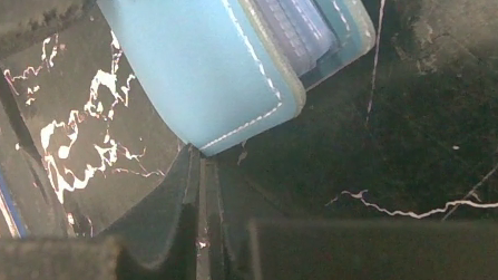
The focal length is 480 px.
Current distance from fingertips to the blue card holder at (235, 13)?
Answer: Close to 71 millimeters.
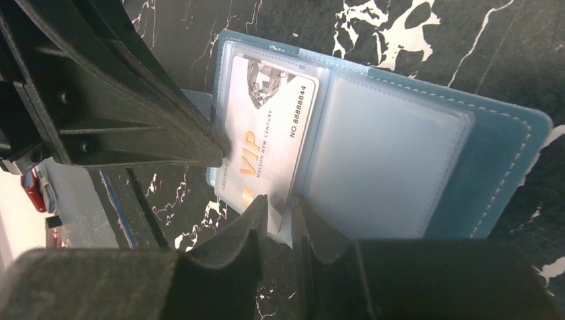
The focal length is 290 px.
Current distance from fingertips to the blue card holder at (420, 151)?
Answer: Close to 74 millimeters.
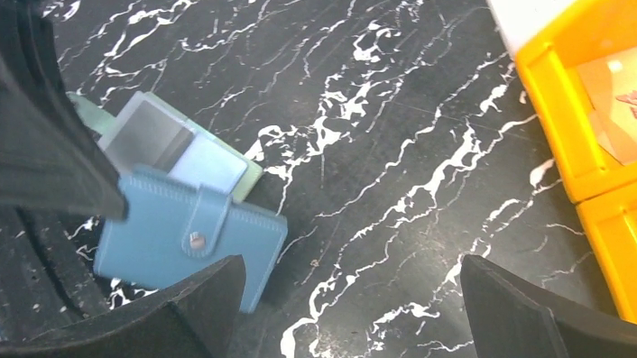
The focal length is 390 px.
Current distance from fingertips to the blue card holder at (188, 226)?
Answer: Close to 136 millimeters.
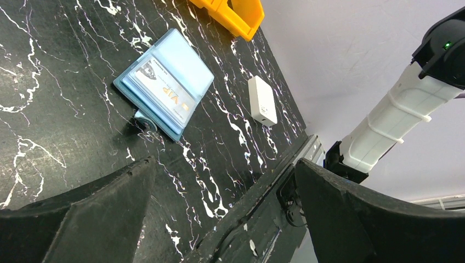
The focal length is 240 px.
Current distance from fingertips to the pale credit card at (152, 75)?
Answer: Close to 202 millimeters.
